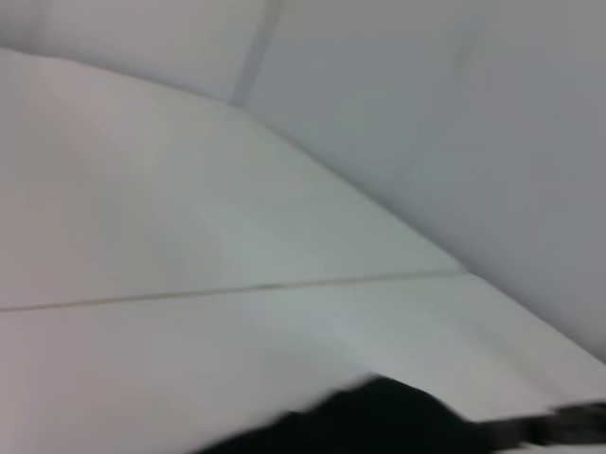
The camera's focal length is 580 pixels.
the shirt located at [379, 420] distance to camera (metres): 0.389
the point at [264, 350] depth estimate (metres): 0.418
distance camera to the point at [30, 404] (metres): 0.285
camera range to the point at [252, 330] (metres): 0.434
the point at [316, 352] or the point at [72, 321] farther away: point at [316, 352]
